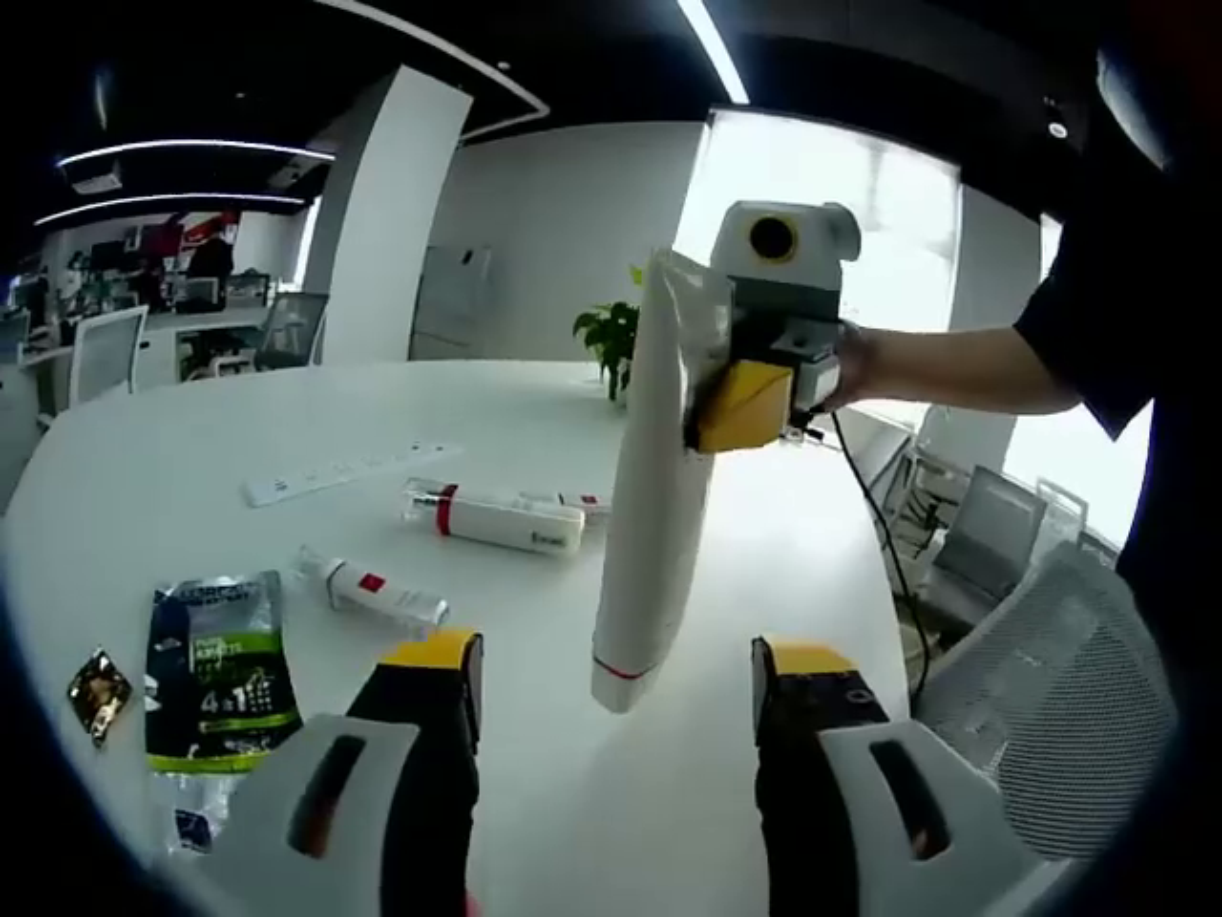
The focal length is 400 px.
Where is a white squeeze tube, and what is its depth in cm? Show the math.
Position in the image: (510, 520)
Endpoints: (488, 542), (497, 491)
Size in pixels = sqrt((497 - 488)**2 + (542 - 491)**2) = 52 px
Real size ~ 4.6 cm
Depth = focal length * real size / size in pixels = 400 * 4.6 / 52 = 35.4 cm
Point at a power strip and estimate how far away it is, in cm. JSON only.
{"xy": [281, 488], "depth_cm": 30.4}
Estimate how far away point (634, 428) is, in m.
0.11
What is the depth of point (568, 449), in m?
0.62
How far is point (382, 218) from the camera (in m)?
2.01
